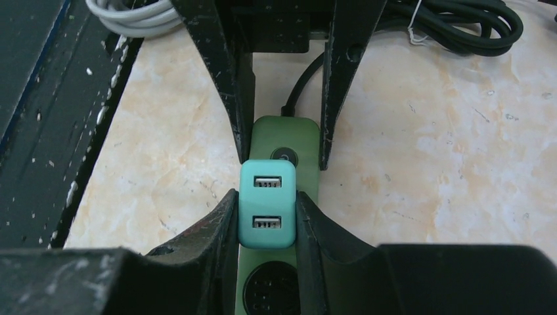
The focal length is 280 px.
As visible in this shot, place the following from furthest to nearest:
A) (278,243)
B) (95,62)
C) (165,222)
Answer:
(95,62), (165,222), (278,243)

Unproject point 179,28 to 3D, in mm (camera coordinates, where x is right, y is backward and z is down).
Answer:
(-84, -240, -111)

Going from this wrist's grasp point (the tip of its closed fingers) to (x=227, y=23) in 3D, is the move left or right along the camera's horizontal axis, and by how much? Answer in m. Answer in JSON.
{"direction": "left", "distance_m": 0.021}

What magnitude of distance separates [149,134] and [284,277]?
0.496ft

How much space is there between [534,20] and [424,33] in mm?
101

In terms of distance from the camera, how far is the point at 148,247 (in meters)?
0.205

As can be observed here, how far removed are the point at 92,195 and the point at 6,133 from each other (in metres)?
0.081

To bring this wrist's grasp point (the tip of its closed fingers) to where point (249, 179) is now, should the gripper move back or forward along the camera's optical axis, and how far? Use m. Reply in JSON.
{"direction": "back", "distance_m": 0.023}

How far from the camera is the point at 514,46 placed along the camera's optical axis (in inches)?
9.49

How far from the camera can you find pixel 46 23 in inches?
9.13

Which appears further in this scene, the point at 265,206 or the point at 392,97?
the point at 392,97

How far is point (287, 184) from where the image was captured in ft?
0.411

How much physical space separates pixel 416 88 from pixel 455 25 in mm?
71

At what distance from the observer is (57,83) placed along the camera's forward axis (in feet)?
0.741

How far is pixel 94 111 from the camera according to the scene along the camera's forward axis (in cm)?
22.3

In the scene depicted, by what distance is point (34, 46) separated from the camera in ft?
0.747

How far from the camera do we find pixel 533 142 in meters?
0.225

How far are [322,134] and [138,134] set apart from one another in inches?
5.72

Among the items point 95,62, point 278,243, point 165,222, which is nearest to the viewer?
point 278,243

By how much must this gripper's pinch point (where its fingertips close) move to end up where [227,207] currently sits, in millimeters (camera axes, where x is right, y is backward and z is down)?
(-17, 31, -1)

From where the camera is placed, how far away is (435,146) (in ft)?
0.732

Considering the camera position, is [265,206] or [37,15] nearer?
[265,206]

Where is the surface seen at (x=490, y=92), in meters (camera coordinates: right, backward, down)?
(0.176, -0.233, -0.055)

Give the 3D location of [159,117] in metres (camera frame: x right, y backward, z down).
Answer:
(-0.095, -0.224, -0.034)

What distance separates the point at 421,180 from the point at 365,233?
6.0 centimetres

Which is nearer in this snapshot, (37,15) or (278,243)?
(278,243)

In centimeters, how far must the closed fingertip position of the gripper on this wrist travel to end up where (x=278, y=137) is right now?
4.9
